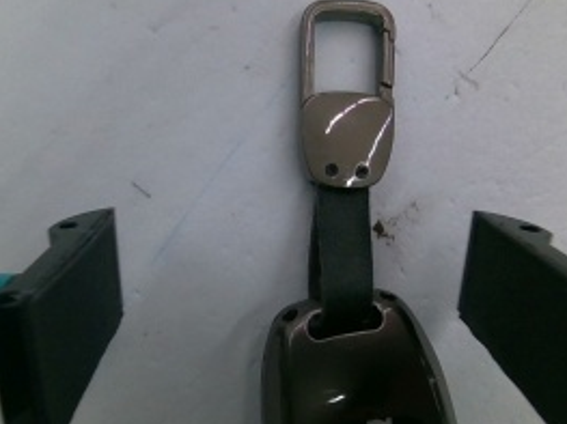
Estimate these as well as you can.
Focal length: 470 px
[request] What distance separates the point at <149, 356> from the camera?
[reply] 10.8 cm
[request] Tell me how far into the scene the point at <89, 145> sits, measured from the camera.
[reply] 10.5 cm
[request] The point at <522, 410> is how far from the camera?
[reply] 11.8 cm
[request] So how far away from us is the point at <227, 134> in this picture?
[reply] 10.8 cm
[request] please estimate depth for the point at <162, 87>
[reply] 10.6 cm
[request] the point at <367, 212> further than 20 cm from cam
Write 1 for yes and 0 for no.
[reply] 0
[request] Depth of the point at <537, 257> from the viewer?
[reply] 7.4 cm
